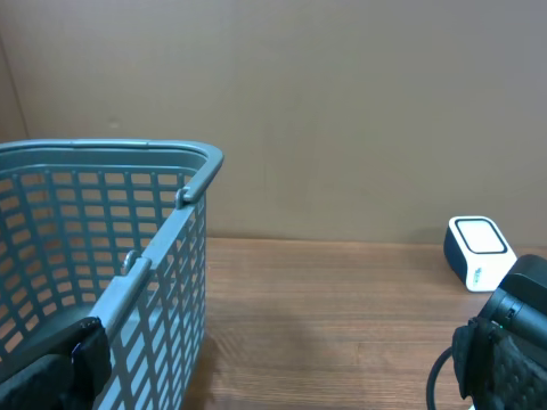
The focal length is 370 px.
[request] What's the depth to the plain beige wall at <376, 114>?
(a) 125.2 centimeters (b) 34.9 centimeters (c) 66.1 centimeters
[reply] c
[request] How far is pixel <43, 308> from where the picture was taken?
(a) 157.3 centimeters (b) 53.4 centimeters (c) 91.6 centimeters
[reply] b
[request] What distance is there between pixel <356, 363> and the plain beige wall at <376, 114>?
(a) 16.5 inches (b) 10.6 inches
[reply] a
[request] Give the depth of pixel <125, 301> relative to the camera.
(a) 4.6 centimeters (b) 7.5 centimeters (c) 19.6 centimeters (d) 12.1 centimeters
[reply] c
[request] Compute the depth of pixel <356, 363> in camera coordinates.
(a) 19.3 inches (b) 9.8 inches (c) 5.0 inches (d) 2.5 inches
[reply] a
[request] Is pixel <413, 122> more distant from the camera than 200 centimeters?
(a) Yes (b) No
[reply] b
